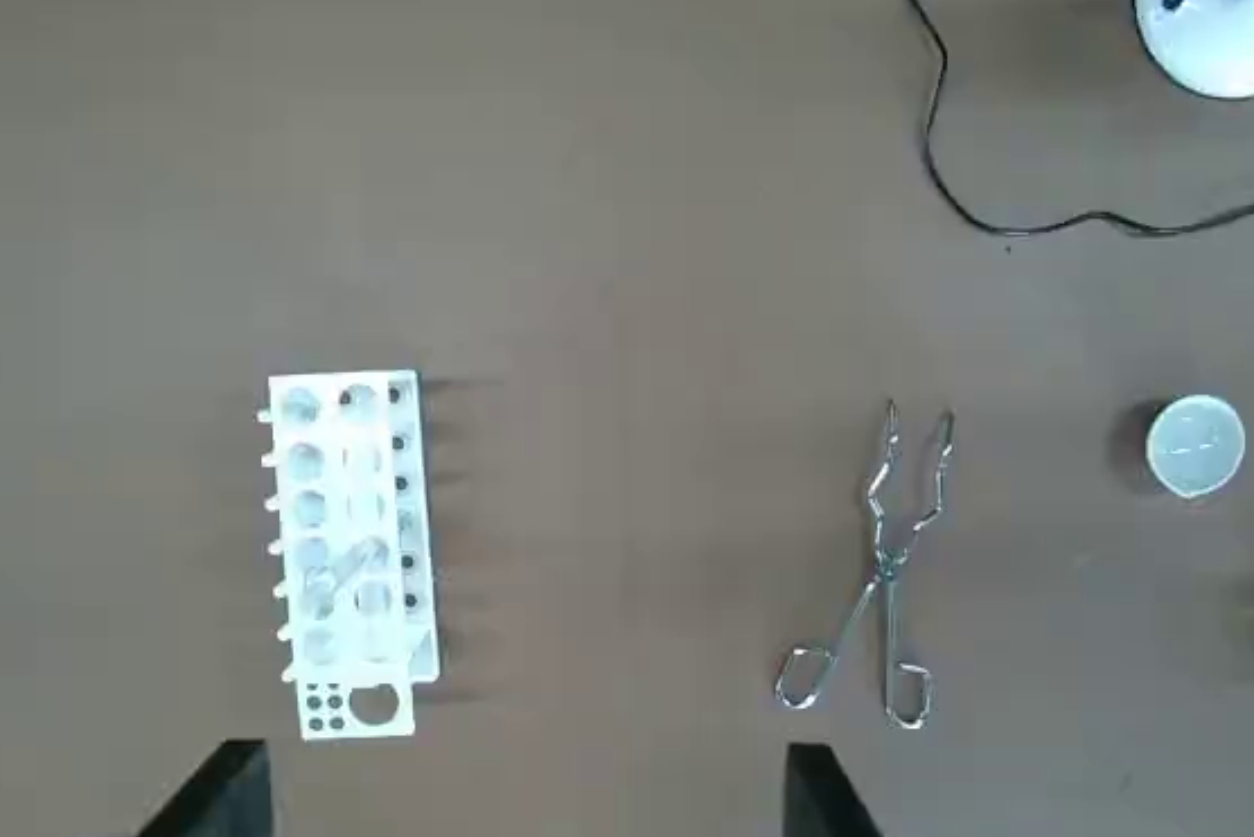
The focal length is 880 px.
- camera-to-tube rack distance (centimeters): 52.0
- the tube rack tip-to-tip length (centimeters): 22.0
